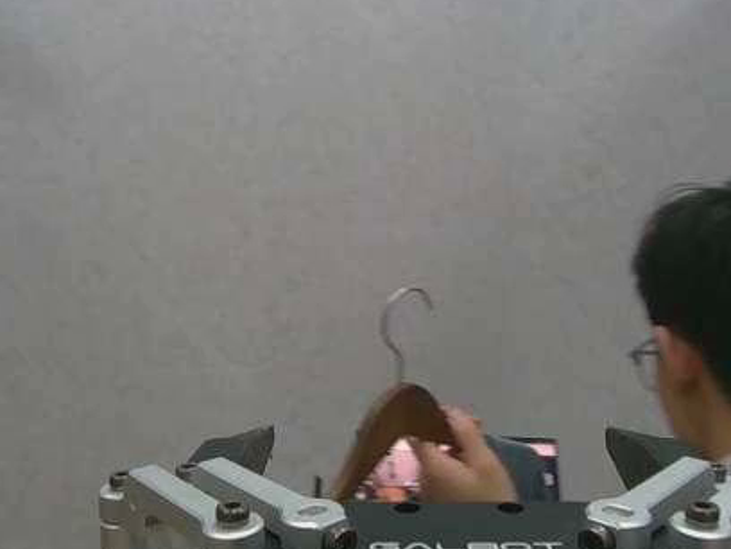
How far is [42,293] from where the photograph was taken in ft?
4.124

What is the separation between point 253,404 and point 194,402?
10.3cm

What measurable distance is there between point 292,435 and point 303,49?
0.718 metres

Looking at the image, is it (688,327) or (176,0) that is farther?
(176,0)

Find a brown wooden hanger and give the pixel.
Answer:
(395,422)

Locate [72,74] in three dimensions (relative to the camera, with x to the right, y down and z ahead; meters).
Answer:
(-0.526, -0.360, 1.297)

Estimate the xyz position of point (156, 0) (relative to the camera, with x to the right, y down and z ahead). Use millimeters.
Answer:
(-384, -506, 1324)

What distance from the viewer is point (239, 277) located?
1.293 m

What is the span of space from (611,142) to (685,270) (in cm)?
93.6

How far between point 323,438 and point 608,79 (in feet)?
2.962

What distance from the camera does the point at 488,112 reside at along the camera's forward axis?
136.7cm

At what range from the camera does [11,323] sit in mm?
1247

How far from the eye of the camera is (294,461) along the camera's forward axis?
4.175 ft

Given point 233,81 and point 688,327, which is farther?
point 233,81

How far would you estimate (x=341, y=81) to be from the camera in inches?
52.91

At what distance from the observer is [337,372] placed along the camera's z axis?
129.5cm

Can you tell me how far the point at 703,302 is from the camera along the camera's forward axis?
51.4cm
